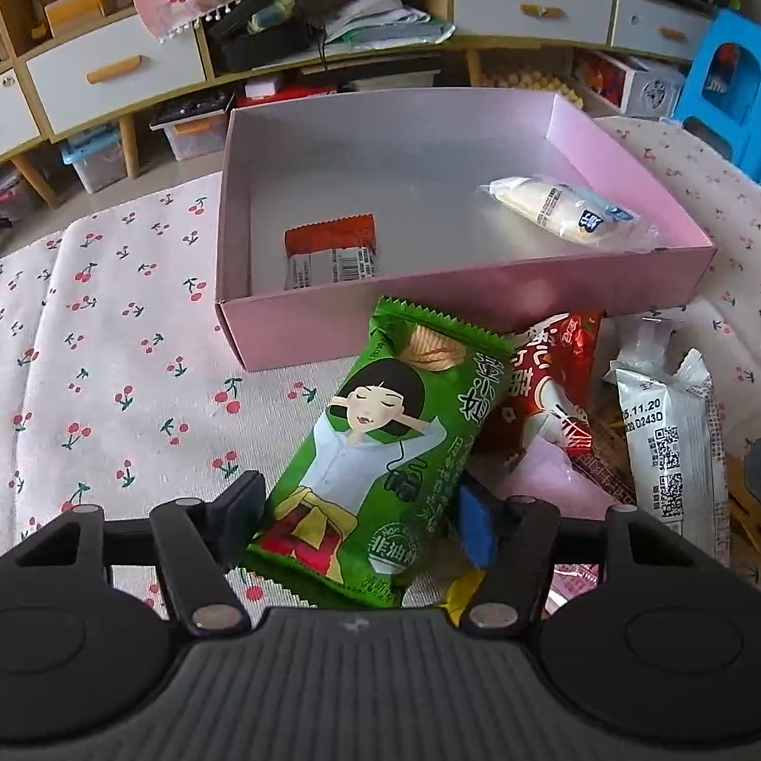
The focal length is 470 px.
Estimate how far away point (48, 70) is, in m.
0.65
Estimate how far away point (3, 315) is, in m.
0.25
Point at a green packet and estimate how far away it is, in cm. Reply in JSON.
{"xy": [352, 512], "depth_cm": 12.3}
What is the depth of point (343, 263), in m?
0.22
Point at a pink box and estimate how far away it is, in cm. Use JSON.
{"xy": [405, 157], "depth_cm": 31.0}
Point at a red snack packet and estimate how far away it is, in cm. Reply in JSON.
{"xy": [552, 361], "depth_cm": 17.0}
